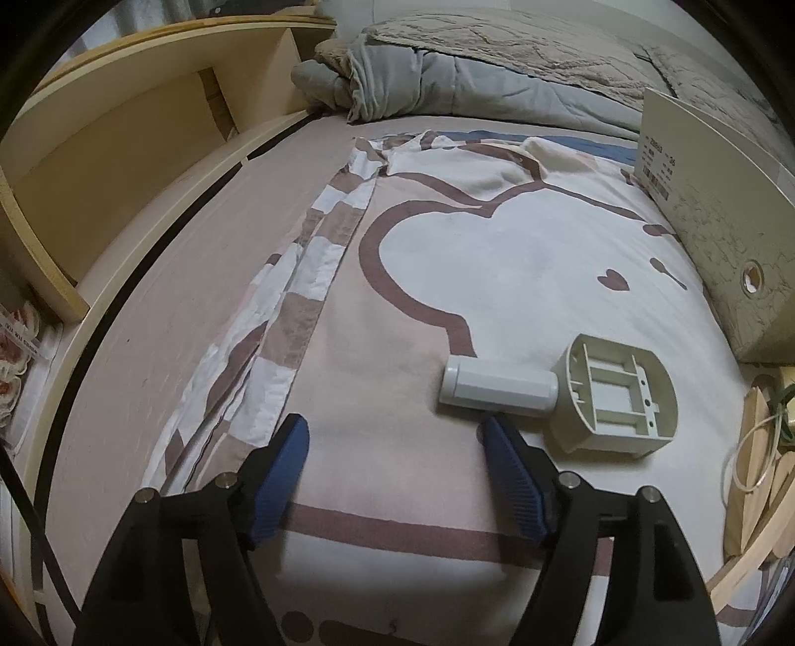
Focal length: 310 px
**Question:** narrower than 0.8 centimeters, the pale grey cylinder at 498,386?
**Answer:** no

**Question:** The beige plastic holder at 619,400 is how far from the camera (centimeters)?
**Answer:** 10.4 centimeters

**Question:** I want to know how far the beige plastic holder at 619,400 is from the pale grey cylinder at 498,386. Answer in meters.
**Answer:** 0.060 meters

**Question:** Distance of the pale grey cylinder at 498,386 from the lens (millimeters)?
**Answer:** 106 millimeters

